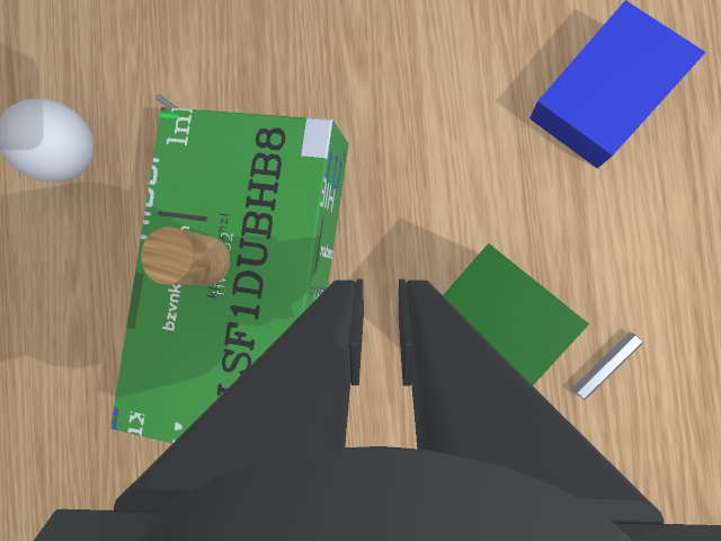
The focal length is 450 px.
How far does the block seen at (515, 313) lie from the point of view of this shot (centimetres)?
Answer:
15.3 cm
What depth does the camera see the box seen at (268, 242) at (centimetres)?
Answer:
18.4 cm
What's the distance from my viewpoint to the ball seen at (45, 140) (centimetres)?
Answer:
20.5 cm
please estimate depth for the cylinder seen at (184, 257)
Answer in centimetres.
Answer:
16.0 cm
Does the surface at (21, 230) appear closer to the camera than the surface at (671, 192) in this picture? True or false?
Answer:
false
